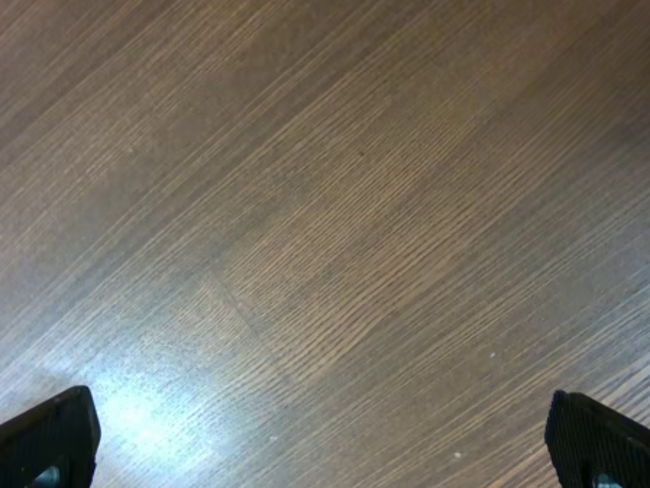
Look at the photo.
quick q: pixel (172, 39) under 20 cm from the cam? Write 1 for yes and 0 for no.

0

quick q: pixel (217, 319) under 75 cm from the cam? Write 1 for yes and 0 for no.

1

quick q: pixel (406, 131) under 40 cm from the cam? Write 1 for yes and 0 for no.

1

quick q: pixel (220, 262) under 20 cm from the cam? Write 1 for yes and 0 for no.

0

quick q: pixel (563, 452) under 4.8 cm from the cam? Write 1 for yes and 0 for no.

0

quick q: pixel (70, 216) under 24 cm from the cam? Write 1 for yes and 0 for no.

0

